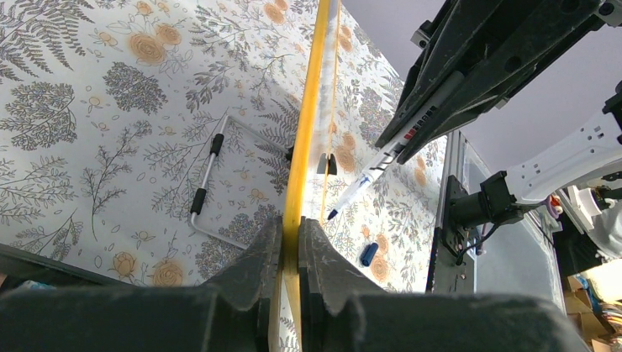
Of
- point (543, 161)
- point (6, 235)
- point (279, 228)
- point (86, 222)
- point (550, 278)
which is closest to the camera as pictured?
point (279, 228)

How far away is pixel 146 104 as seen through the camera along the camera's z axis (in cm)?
36.8

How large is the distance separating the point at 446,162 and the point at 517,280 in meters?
0.325

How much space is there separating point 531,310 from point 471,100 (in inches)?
7.60

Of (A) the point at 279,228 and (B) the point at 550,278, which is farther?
(B) the point at 550,278

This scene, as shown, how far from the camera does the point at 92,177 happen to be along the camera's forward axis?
30.5cm

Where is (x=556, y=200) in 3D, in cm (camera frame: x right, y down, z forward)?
(81.8, 8.2, 121.9)

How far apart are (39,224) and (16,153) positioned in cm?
6.0

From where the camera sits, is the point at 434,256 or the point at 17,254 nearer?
the point at 17,254

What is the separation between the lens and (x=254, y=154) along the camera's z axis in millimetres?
443

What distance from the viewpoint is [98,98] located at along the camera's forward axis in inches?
13.22

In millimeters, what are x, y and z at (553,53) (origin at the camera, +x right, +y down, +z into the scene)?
(137, -69, 207)

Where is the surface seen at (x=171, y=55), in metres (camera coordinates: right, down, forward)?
(-0.162, -0.139, 0.415)

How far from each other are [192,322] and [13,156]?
1.068 ft

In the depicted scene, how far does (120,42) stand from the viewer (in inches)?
14.78

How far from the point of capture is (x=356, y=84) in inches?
27.13

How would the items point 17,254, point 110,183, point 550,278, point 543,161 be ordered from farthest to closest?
point 550,278 → point 543,161 → point 110,183 → point 17,254

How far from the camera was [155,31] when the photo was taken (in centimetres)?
41.3

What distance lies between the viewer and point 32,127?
288 mm

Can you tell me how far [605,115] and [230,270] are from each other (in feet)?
1.892

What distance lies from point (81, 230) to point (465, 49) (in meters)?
0.304

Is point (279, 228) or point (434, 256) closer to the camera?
point (279, 228)

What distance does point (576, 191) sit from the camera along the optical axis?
1490mm
